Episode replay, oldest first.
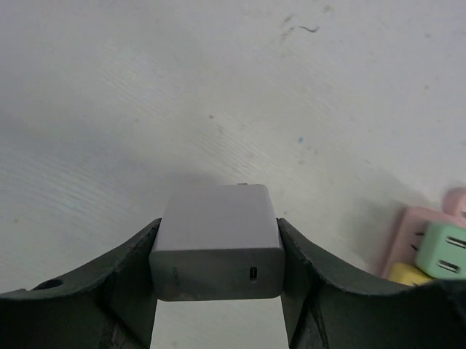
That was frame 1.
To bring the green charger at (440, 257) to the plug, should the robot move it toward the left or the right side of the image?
left
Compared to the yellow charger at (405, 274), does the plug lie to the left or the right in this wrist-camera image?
left
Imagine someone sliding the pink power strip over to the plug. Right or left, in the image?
left
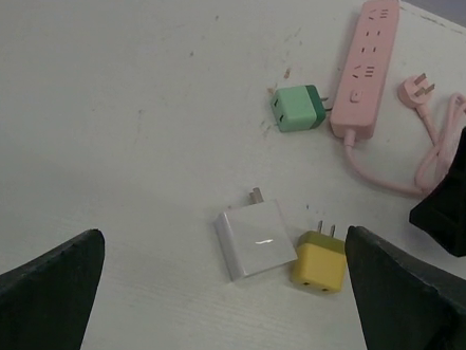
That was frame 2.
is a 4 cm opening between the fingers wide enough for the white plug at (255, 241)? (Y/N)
N
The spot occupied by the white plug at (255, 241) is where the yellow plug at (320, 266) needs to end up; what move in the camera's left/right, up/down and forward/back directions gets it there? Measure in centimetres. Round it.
left: 6; up: 2; back: 1
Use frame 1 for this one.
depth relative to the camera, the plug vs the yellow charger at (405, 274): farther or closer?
closer
